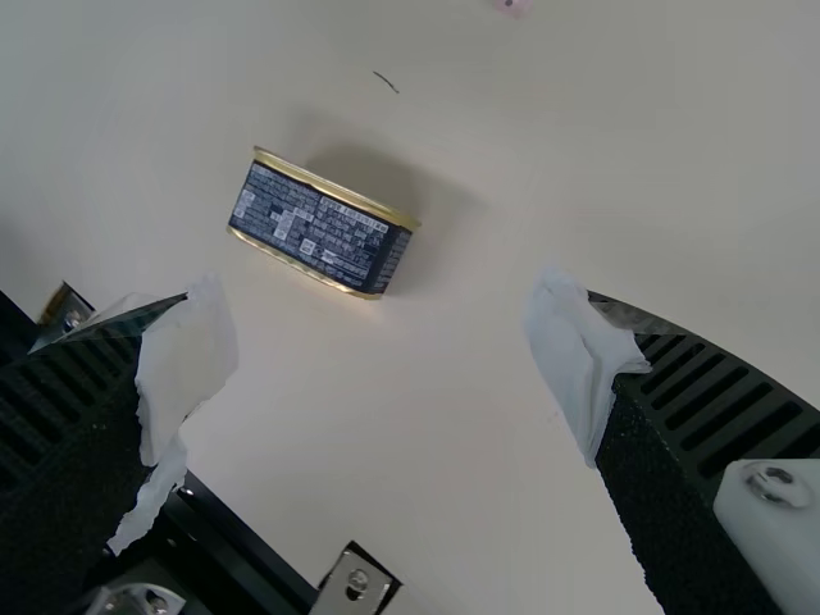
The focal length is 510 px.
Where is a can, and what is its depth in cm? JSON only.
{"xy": [320, 228], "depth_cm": 26.3}
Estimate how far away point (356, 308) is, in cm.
31.4
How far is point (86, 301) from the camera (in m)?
0.369
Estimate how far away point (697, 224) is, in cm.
26.6
